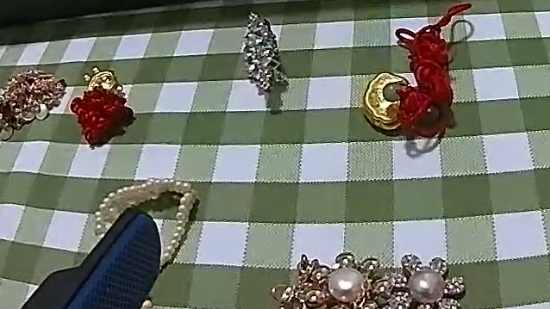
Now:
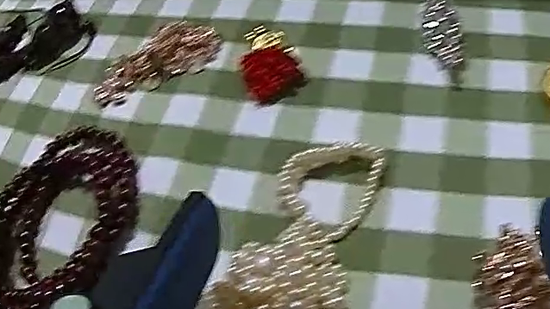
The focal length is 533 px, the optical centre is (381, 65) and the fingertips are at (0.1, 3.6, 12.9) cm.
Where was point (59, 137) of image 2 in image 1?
out of view
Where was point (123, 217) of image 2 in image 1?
out of view
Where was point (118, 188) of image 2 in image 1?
out of view
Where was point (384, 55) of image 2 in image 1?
[207, 84]
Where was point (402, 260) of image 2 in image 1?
[209, 295]
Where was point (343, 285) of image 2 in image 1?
out of view
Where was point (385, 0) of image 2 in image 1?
[216, 26]
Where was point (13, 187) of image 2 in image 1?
out of view
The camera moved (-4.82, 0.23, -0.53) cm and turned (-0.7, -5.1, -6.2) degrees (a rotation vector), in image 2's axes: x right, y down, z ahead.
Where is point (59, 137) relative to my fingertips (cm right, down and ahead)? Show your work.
In image 1: out of view, so can't triangulate
Depth by eye ≈ 16.8 cm
Right of the camera ≈ -11.7 cm
Down from the camera ≈ 2.6 cm
Offset = (right, down, depth) - fingertips = (-11.7, 2.6, 16.8) - (0.1, 3.6, 12.9) = (-11.8, -1.0, 3.9) cm
Between the fingers? no
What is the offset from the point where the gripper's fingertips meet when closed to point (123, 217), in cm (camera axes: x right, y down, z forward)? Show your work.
In image 1: out of view, so can't triangulate
Depth by eye ≈ 14.7 cm
Right of the camera ≈ -8.0 cm
Down from the camera ≈ 4.7 cm
Offset = (right, down, depth) - fingertips = (-8.0, 4.7, 14.7) - (0.1, 3.6, 12.9) = (-8.1, 1.1, 1.8) cm
Between the fingers? no
